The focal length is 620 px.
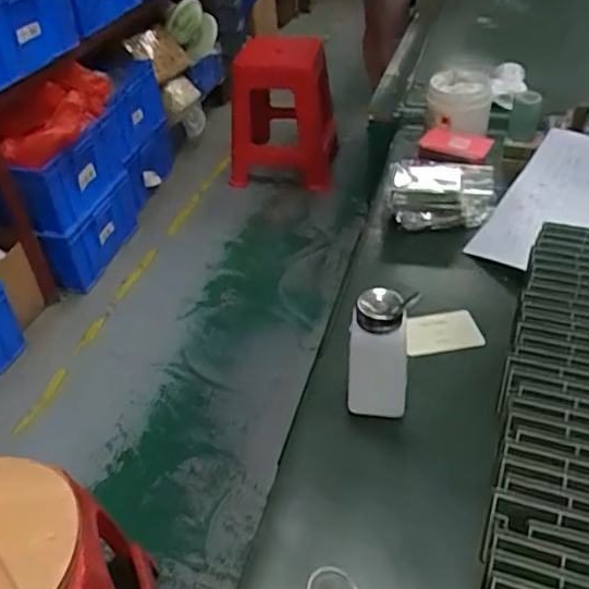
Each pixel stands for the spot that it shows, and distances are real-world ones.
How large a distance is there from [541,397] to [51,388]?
4.984 ft

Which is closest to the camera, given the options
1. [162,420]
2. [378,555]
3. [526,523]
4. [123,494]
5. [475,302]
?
[526,523]

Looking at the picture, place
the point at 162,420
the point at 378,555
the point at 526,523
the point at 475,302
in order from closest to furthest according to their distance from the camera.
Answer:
the point at 526,523 < the point at 378,555 < the point at 475,302 < the point at 162,420

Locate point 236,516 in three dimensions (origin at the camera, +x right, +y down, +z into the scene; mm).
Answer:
(-125, 477, 1343)

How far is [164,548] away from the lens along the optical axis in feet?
4.226

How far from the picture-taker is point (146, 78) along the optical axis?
2.285 metres

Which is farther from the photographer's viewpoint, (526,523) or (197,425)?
(197,425)

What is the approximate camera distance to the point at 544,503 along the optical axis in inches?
16.09

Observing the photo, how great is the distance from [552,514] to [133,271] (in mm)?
1925

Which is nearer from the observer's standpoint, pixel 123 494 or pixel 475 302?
pixel 475 302

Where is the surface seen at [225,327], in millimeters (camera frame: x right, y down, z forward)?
(-203, 96, 1814)

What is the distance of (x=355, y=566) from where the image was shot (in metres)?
0.502

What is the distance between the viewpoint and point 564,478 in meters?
0.423

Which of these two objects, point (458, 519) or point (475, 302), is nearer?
point (458, 519)

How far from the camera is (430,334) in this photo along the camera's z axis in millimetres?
678

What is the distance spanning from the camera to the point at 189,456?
146.7 centimetres

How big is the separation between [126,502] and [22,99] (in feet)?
3.893

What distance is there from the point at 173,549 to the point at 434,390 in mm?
882

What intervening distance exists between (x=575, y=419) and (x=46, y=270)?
5.563ft

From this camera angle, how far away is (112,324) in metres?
1.881

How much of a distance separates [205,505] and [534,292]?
102.1cm

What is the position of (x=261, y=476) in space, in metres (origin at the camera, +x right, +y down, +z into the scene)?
(-0.074, 0.407, 1.399)

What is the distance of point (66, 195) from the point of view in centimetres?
178.2
